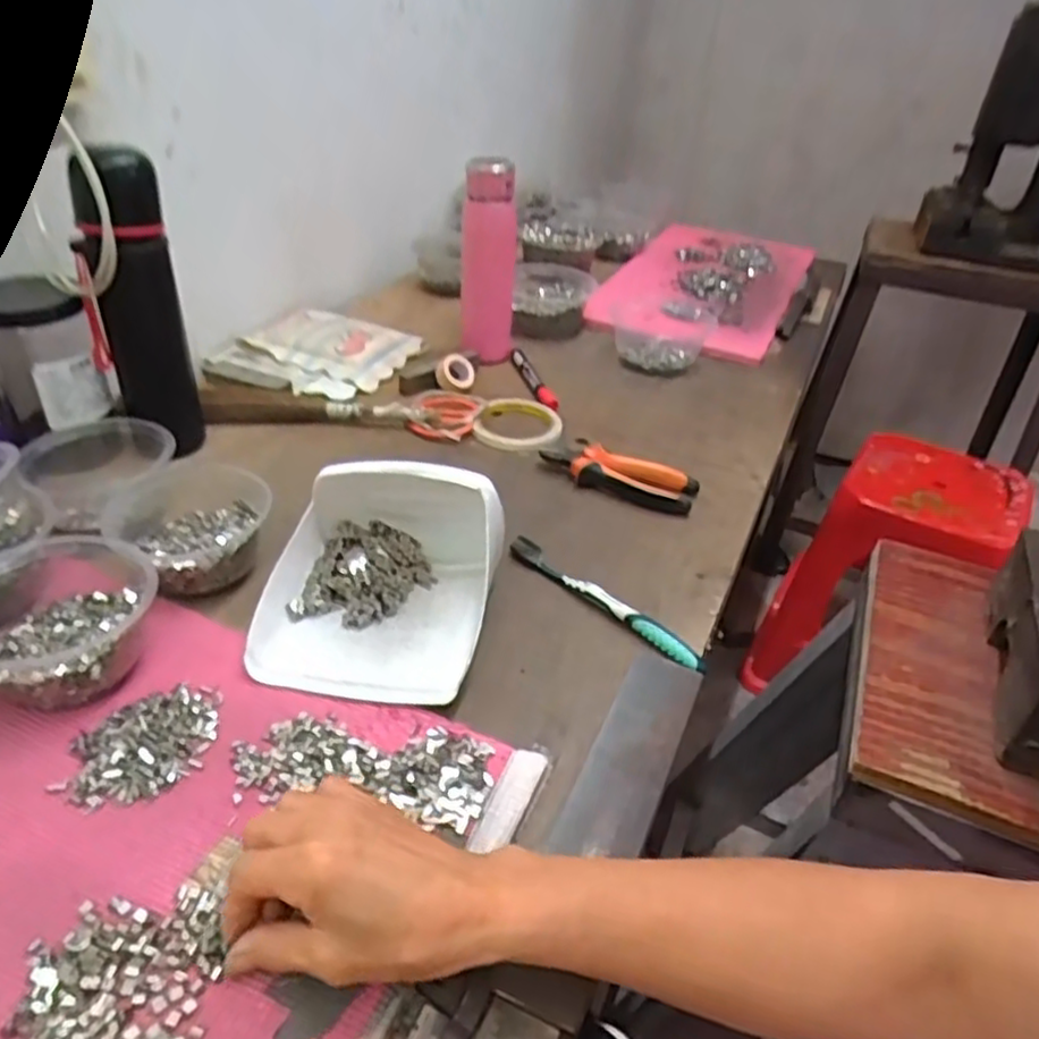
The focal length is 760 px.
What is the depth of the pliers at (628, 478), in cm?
72.7
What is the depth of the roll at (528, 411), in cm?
80.7
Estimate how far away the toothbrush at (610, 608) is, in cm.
58.3
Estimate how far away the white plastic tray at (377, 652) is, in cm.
53.7
